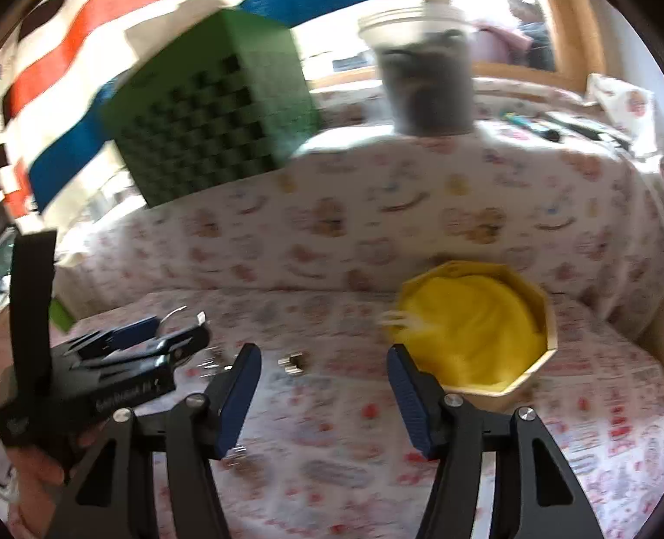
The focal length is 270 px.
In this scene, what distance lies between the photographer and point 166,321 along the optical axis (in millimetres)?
297

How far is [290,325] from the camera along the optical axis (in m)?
0.25

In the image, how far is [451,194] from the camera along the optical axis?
18.0 centimetres

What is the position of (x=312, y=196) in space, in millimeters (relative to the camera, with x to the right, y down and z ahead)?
(-16, -60, 211)

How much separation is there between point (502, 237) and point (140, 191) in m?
0.35

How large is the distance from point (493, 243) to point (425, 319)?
0.293ft

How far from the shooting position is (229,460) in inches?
5.97

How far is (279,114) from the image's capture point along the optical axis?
17.6cm

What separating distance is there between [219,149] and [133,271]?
0.33m

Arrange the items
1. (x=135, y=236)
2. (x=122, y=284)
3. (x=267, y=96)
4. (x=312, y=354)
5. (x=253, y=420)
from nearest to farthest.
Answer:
(x=267, y=96)
(x=253, y=420)
(x=312, y=354)
(x=135, y=236)
(x=122, y=284)

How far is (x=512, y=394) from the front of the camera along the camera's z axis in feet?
0.40

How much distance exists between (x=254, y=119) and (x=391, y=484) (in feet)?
0.83

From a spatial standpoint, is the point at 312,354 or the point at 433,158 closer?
the point at 433,158

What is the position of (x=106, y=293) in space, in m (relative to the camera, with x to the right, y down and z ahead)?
(-0.498, 0.047, 0.428)

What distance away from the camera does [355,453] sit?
14.5 cm

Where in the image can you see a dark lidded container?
[426, 74]

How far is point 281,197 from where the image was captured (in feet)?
0.71

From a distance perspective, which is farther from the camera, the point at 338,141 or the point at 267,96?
the point at 338,141
